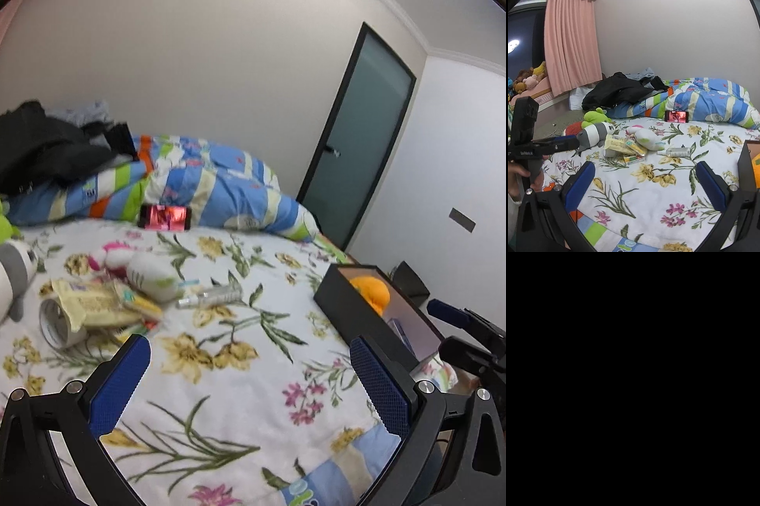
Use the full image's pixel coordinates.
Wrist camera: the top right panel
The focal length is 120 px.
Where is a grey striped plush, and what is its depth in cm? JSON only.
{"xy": [595, 133], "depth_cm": 61.3}
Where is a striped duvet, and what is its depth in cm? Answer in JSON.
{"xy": [708, 100], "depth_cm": 64.6}
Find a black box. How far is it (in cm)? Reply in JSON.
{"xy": [744, 166], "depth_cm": 27.6}
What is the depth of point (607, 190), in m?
0.365
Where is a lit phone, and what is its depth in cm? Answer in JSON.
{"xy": [676, 117], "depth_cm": 76.3}
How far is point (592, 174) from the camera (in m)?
0.104
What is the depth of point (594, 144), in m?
0.621
